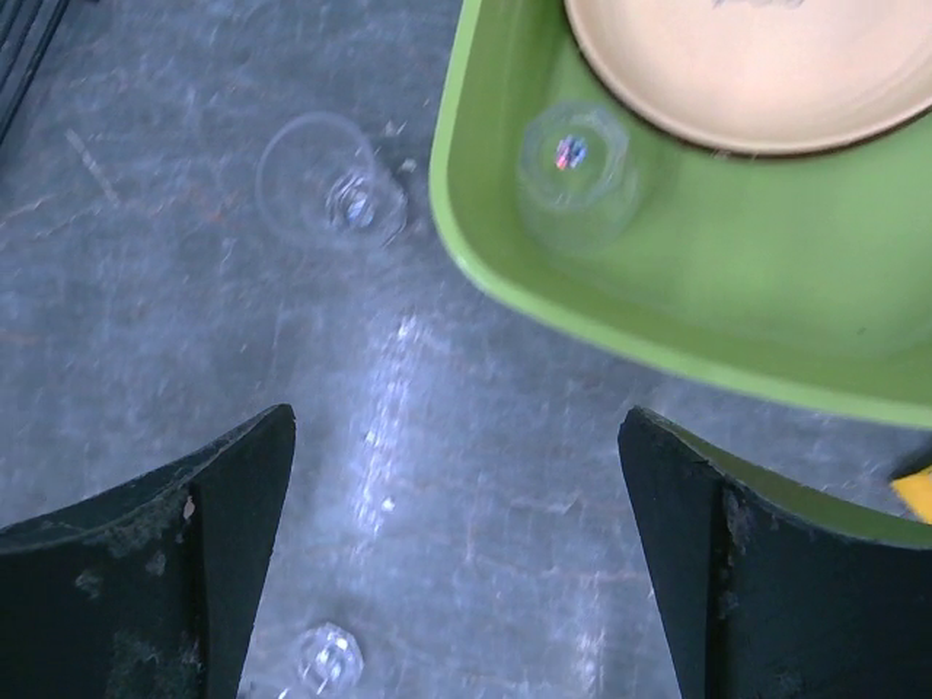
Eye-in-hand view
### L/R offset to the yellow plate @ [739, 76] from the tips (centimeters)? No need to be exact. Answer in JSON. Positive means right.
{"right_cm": 14}

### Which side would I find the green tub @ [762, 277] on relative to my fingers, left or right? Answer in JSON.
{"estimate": "right"}

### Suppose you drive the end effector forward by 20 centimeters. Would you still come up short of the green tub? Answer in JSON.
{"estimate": false}

